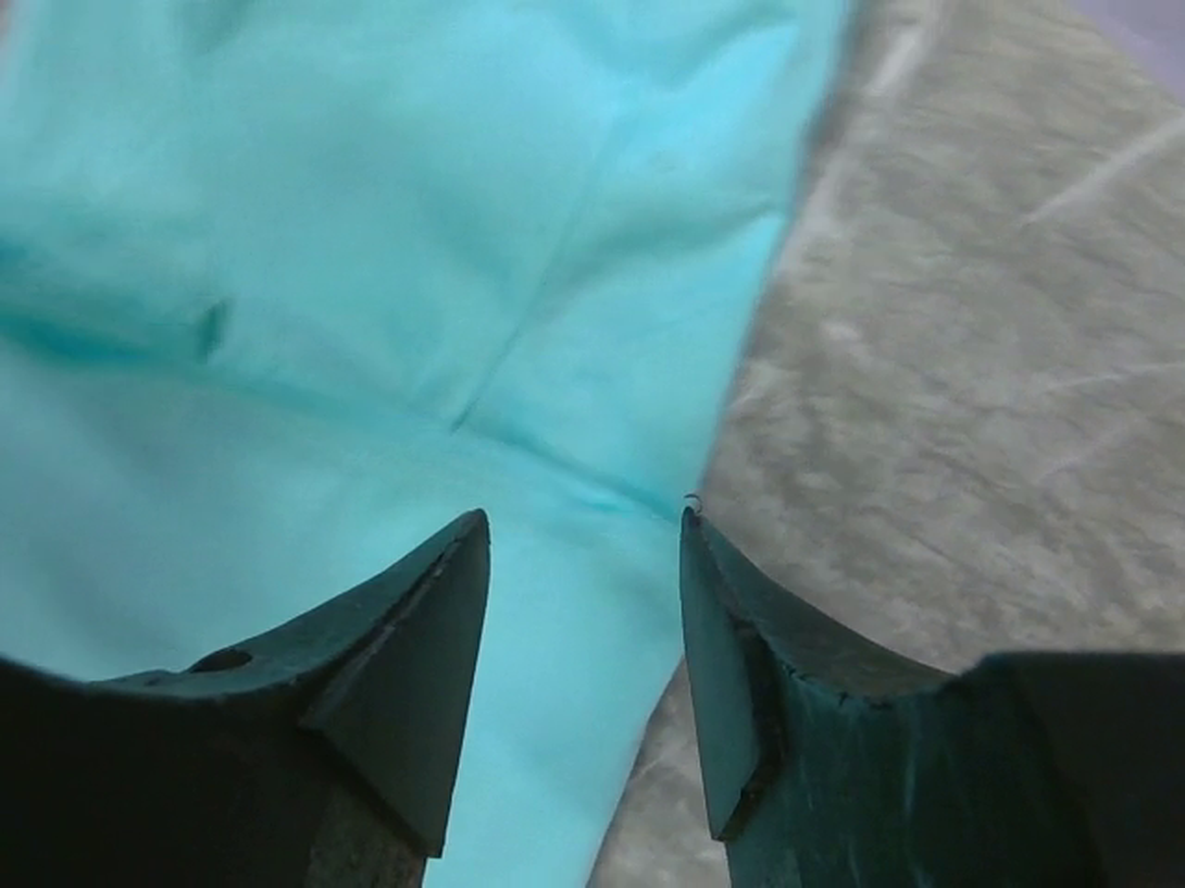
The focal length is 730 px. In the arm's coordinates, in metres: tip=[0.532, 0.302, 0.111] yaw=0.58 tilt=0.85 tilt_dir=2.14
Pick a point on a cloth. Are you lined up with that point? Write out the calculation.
Cloth: pixel (363, 269)
Spot straight below the gripper: (592, 491)
Gap right in the picture ≈ -0.072 m
Gap up in the picture ≈ 0.071 m
Picture right, in the arm's axes = (cos(yaw), sin(yaw)) = (cos(0.58), sin(0.58)) = (0.836, 0.548)
Picture up, in the arm's axes = (-sin(yaw), cos(yaw)) = (-0.548, 0.836)
Move = gap right * picture right + gap up * picture up = -0.072 * (0.836, 0.548) + 0.071 * (-0.548, 0.836) = (-0.099, 0.020) m
Goal = tip + move = (0.532, 0.302) + (-0.099, 0.020) = (0.433, 0.322) m
Length of the move = sqrt((-0.099)^2 + 0.020^2) = 0.101 m
Lined up (within 0.02 m)? 0.101 >= 0.02, so no
